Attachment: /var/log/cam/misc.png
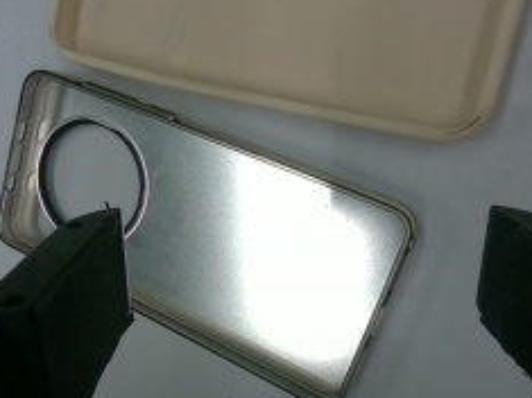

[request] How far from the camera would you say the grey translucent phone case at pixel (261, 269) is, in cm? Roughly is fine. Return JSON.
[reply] {"answer_cm": 19}
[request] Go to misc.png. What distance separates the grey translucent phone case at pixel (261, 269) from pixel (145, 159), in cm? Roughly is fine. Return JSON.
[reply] {"answer_cm": 7}
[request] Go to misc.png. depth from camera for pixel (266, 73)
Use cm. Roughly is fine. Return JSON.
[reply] {"answer_cm": 18}
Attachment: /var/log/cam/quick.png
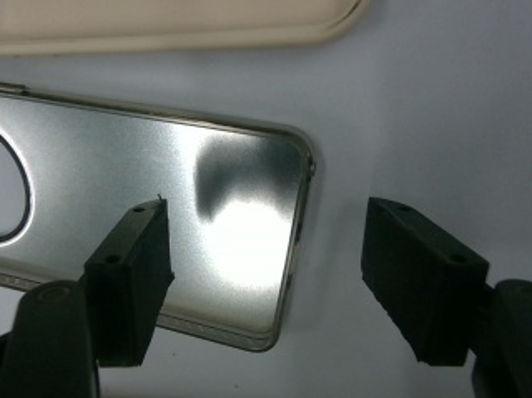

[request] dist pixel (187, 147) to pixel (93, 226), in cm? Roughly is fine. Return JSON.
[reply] {"answer_cm": 5}
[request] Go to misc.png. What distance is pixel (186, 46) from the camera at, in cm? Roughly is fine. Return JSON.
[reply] {"answer_cm": 19}
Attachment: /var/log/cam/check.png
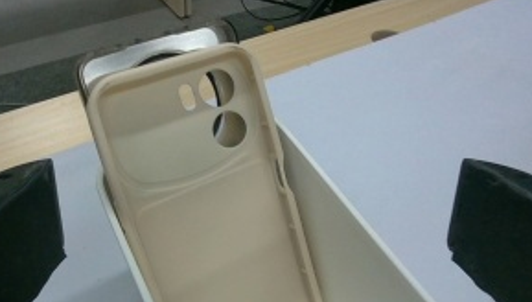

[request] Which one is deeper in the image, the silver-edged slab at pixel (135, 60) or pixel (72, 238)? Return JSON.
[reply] {"answer": "pixel (72, 238)"}
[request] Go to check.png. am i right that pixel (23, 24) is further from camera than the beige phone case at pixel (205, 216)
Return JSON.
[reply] {"answer": true}
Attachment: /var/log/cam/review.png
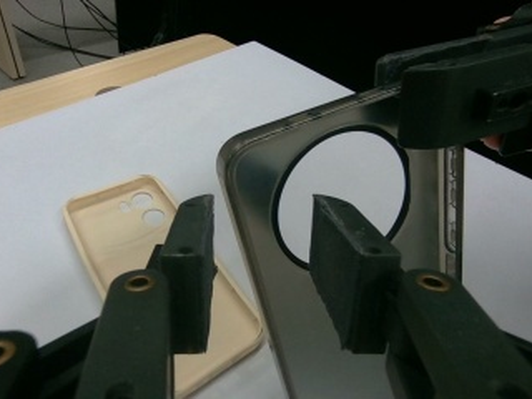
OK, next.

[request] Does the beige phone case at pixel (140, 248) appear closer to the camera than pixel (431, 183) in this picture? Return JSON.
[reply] {"answer": false}
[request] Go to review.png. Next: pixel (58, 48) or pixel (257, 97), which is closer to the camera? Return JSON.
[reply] {"answer": "pixel (257, 97)"}
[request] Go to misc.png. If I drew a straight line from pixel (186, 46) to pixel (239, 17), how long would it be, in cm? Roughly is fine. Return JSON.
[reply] {"answer_cm": 2}
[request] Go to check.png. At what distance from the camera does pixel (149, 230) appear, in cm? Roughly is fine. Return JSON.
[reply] {"answer_cm": 18}
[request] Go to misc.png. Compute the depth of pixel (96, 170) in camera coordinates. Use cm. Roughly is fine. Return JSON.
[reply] {"answer_cm": 21}
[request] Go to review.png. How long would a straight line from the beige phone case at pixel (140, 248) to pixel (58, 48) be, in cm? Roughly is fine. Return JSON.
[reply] {"answer_cm": 185}
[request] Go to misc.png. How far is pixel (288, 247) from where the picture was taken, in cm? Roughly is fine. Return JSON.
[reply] {"answer_cm": 18}
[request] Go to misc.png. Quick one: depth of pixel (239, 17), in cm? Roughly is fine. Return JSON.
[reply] {"answer_cm": 18}
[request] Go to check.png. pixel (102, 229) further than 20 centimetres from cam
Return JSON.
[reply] {"answer": true}
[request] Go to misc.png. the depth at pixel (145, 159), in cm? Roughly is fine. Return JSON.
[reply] {"answer_cm": 20}
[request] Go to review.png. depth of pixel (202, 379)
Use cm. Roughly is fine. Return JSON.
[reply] {"answer_cm": 21}
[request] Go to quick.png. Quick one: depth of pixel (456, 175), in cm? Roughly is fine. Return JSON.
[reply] {"answer_cm": 11}
